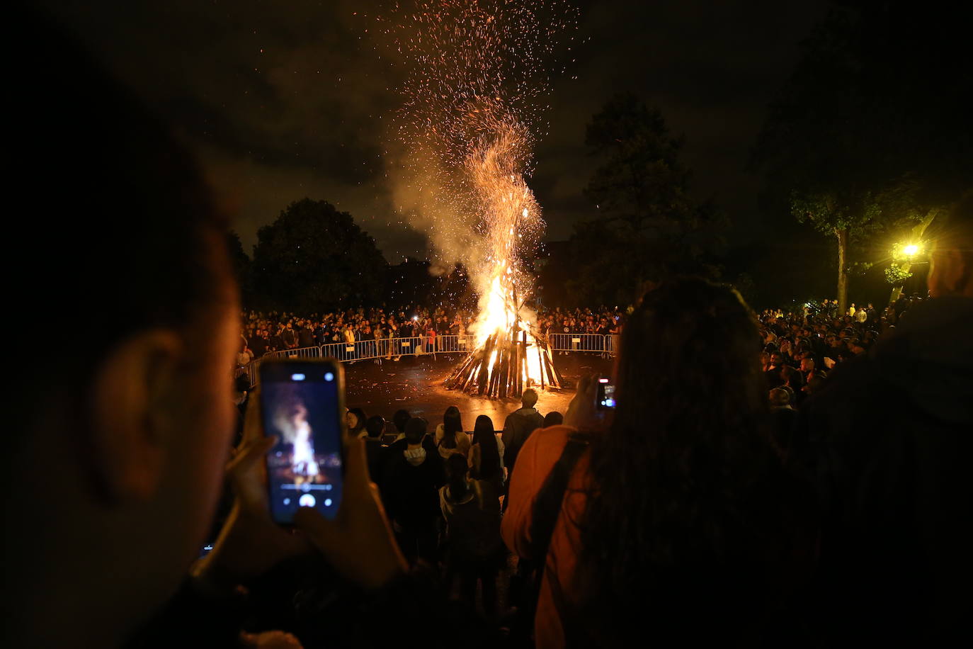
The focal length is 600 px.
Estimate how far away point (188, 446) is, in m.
0.47
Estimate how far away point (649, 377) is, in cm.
55.9
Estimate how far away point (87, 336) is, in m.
0.45
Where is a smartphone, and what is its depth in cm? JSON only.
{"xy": [303, 434], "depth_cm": 54.1}
